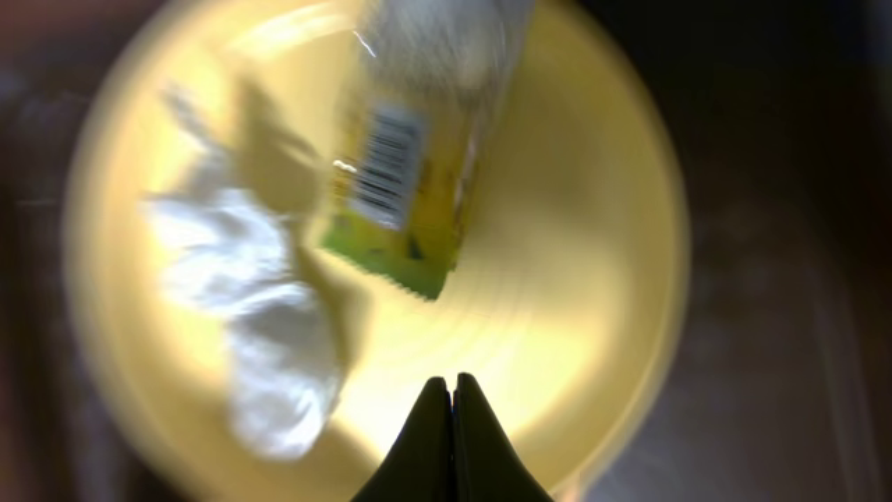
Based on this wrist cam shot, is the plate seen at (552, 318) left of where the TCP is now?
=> no
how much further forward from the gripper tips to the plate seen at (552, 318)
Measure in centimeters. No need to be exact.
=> 5 centimeters
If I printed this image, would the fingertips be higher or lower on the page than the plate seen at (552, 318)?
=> lower
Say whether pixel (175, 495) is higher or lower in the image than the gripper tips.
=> lower
